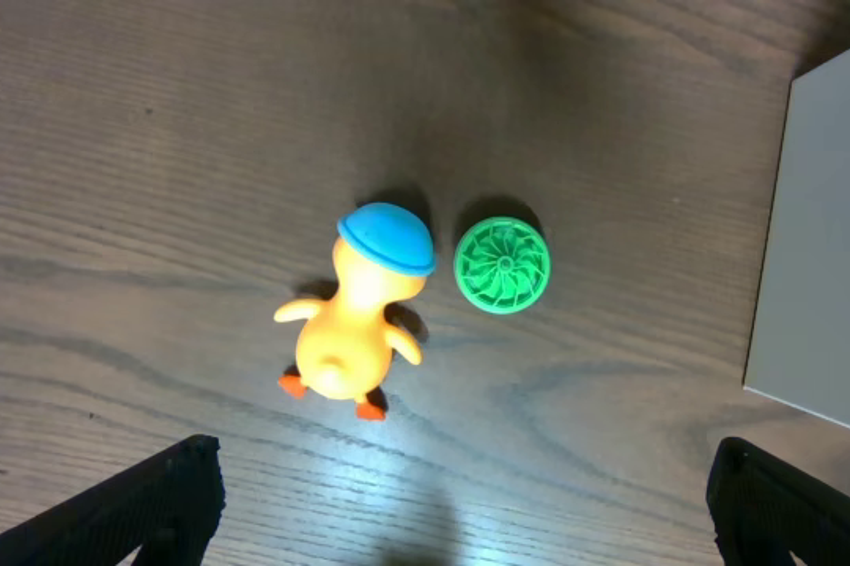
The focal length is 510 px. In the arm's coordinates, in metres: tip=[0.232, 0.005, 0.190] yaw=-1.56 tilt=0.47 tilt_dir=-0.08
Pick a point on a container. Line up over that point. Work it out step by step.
Container: pixel (841, 236)
Going straight down, the gripper lands at: (440, 345)
Error right in the image: about 0.191 m
Error up in the image: about 0.060 m
Image right, in the arm's axes = (cos(yaw), sin(yaw)) = (cos(-1.56), sin(-1.56)) = (0.011, -1.000)
Image up, in the arm's axes = (-sin(yaw), cos(yaw)) = (1.000, 0.011)
Move = error right * image right + error up * image up = 0.191 * (0.011, -1.000) + 0.060 * (1.000, 0.011) = (0.062, -0.190) m
New position = tip + move = (0.232, 0.005) + (0.062, -0.190) = (0.294, -0.185) m
Length of the move = sqrt(0.062^2 + (-0.190)^2) = 0.200 m
Lined up before the move (within 0.02 m)? 0.200 >= 0.02, so no
